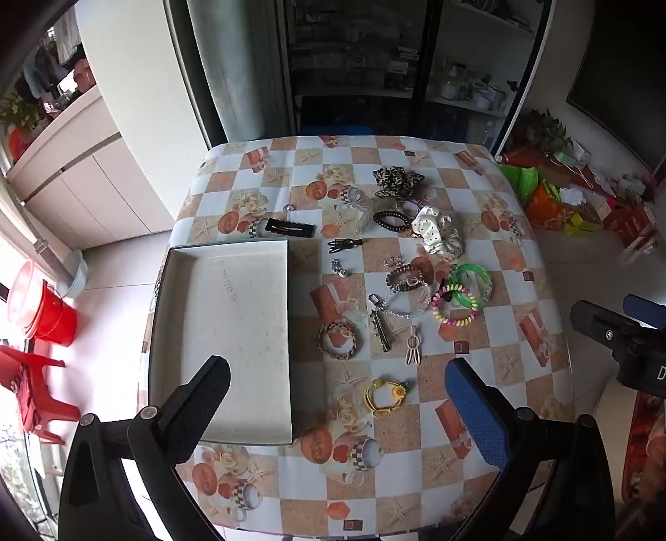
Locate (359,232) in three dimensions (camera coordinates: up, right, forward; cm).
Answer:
(8.7, 3.8, 42.1)

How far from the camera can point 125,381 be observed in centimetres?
80.5

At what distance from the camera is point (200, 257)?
15.50 inches

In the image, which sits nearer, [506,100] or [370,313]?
[370,313]

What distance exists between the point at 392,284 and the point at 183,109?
63.4 centimetres

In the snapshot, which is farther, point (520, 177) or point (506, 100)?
point (520, 177)

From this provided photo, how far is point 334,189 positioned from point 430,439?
0.45 meters

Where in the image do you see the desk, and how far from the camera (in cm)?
(416,479), 25.8 cm

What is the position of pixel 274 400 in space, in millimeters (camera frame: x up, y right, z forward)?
(-153, -81, 308)

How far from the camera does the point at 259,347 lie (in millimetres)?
337

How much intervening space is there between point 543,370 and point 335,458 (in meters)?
0.36

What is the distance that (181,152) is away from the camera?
555 mm

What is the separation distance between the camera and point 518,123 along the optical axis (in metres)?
0.93

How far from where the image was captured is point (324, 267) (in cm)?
39.6

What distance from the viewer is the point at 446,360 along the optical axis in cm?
33.2

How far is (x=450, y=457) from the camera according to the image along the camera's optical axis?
270 millimetres

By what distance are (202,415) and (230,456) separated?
0.28 m
